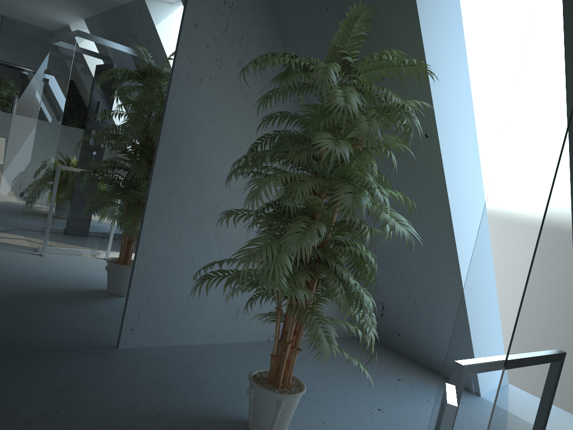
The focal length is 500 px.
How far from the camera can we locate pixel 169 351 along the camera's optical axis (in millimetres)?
3114

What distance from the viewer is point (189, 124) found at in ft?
9.77

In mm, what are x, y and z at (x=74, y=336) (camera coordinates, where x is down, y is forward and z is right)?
(693, 2825, -1209)

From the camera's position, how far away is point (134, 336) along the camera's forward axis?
3.03 metres

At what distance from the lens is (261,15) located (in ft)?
10.2

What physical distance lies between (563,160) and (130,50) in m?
2.53

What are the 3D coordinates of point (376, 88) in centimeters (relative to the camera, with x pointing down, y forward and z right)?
(-53, 209, 38)

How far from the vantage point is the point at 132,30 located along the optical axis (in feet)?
8.81

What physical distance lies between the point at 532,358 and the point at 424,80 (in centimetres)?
211

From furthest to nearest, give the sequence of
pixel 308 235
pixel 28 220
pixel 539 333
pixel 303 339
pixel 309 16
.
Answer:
1. pixel 303 339
2. pixel 309 16
3. pixel 28 220
4. pixel 308 235
5. pixel 539 333

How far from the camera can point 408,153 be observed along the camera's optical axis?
2.87m

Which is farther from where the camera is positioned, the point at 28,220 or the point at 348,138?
the point at 28,220

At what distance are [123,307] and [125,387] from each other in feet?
1.84

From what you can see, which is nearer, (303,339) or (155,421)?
(155,421)

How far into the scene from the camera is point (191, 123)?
2983 millimetres

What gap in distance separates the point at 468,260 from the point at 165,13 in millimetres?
2299

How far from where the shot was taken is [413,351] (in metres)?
3.92

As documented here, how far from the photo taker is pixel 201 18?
289 centimetres

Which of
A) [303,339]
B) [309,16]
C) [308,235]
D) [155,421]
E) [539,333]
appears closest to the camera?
[539,333]

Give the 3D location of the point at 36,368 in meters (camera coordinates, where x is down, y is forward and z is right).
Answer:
(0.78, 2.53, -1.27)

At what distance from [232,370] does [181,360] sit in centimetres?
31

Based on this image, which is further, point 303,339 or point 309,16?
point 303,339

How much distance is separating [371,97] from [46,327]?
2.11m
